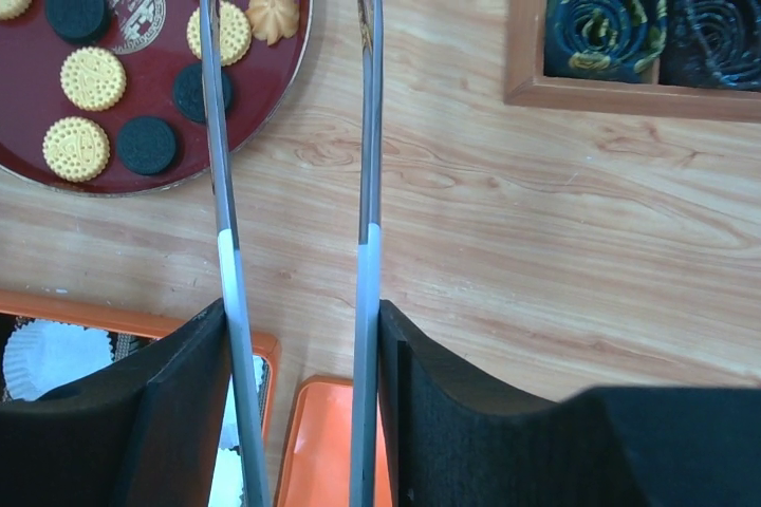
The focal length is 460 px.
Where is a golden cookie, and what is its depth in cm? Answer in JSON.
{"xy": [91, 76], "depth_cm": 34.2}
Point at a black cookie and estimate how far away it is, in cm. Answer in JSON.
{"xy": [147, 139], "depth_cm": 34.1}
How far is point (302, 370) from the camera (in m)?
0.362
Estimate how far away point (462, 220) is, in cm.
36.6
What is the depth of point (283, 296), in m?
0.361
